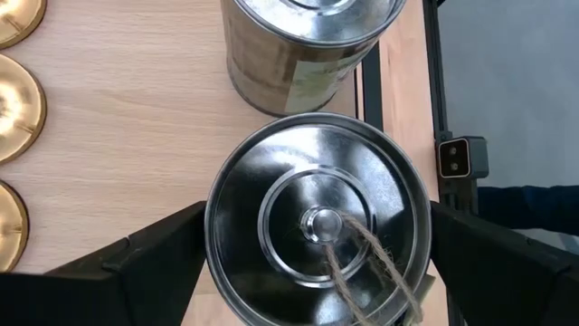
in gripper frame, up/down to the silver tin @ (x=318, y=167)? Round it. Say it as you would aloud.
two centimetres up
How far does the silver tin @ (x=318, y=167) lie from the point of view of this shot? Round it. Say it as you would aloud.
nine centimetres
